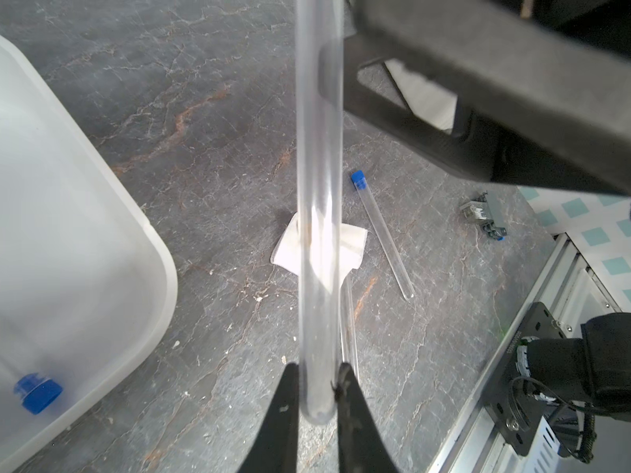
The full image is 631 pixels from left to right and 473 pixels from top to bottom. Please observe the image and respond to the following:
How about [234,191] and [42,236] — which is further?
[234,191]

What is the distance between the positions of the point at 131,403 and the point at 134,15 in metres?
0.36

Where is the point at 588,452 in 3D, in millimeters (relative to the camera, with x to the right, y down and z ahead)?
(333, 247, 327)

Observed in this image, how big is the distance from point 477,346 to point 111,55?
0.51 meters

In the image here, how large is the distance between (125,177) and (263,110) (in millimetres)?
165

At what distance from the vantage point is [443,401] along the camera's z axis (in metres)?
0.29

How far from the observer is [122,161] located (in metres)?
0.23

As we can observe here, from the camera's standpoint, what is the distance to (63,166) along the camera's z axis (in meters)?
0.21

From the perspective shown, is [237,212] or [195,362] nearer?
[195,362]

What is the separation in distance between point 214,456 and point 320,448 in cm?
8.4

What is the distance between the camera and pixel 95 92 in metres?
0.24

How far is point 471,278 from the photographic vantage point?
36.8cm

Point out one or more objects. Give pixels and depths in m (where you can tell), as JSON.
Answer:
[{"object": "white wipe", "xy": [288, 245], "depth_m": 0.271}, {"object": "clear test tube", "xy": [319, 205]}]

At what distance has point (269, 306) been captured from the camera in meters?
0.24

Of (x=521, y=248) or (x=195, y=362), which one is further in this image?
(x=521, y=248)

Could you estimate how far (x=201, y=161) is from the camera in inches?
10.41

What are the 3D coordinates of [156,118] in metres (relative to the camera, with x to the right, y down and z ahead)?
(-0.158, -0.111, 0.260)

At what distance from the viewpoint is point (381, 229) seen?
1.079 ft
